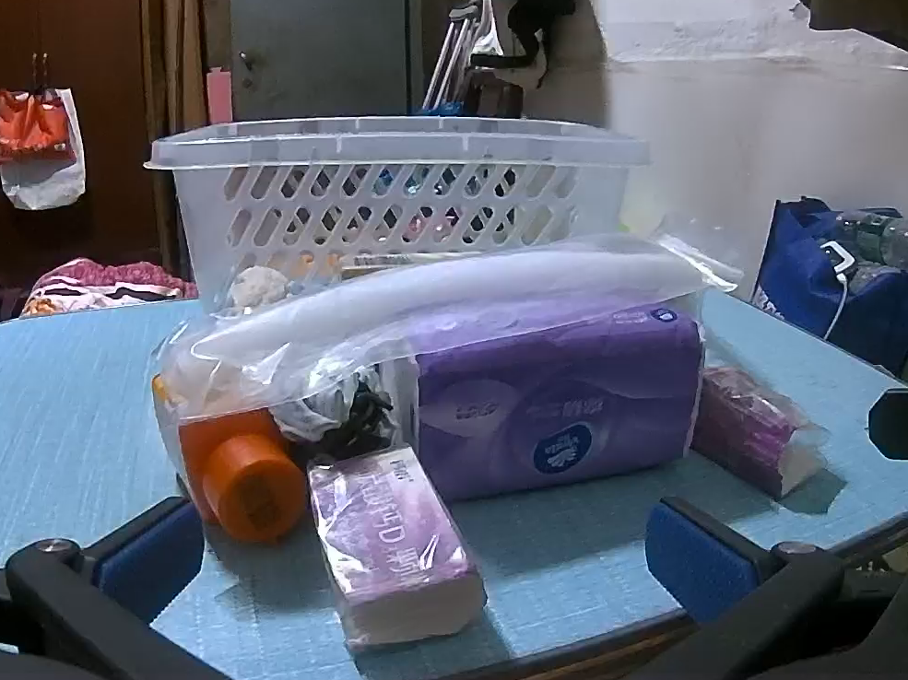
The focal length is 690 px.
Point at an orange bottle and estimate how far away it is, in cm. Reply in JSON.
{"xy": [246, 485], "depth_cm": 22.0}
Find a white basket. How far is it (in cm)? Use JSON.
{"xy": [308, 193], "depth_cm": 35.9}
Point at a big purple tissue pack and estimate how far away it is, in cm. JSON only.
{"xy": [595, 398], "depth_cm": 25.9}
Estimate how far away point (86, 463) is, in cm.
28.9
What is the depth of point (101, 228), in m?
2.392
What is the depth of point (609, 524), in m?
0.253
